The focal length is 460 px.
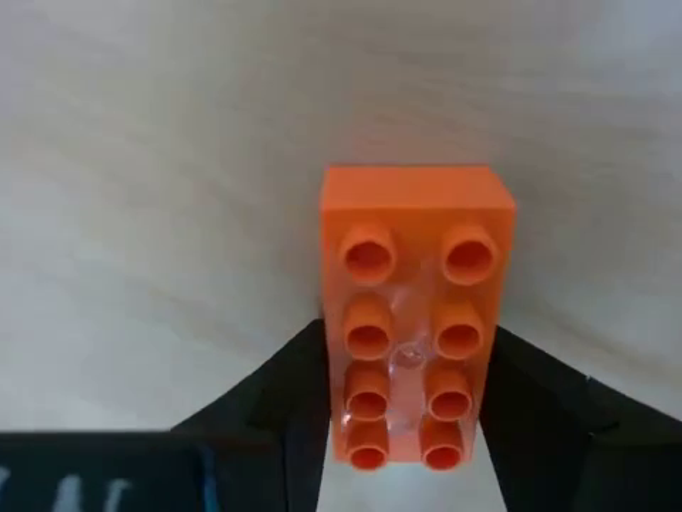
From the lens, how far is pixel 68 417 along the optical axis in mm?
123

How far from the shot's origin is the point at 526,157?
3.17 inches

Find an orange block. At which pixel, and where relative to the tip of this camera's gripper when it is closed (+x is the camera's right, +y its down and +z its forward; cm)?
(412, 307), offset (-0.1, -1.0, -2.8)

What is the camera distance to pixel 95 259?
0.098m

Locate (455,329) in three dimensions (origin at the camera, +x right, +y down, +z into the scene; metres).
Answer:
(0.020, 0.013, 0.081)

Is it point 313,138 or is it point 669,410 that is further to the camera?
point 669,410

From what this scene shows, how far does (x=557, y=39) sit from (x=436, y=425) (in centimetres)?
7.3

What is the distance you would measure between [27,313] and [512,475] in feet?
0.356

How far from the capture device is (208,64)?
3.07 inches

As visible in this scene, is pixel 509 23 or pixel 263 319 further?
pixel 263 319

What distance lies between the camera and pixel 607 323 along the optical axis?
95mm

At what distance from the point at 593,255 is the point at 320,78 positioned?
6.1cm

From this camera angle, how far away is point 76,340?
10.9 cm

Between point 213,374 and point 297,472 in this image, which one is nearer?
point 297,472

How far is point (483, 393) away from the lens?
8.9 centimetres

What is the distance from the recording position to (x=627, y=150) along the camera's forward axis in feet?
0.258

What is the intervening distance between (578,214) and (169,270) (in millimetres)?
82

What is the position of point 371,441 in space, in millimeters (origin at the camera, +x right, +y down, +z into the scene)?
(6, 37, 91)
